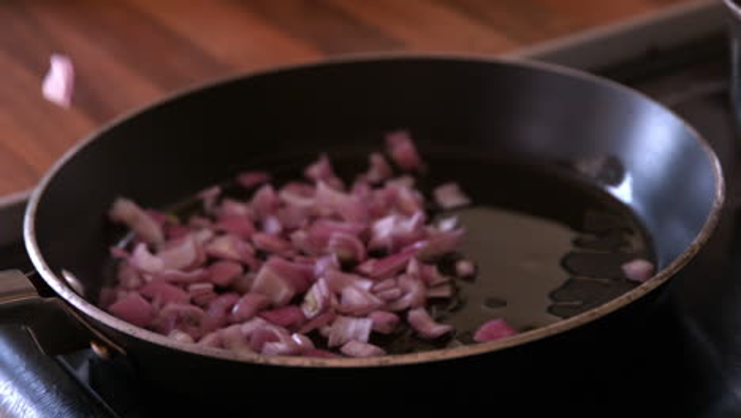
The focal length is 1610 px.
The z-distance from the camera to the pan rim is 47.7 cm.
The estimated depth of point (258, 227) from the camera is 62.1 cm.
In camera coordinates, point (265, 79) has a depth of 66.1 cm.
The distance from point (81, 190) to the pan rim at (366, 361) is 17.8 cm.
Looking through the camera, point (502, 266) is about 59.0 cm away.
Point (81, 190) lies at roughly 60.9 cm from the camera.
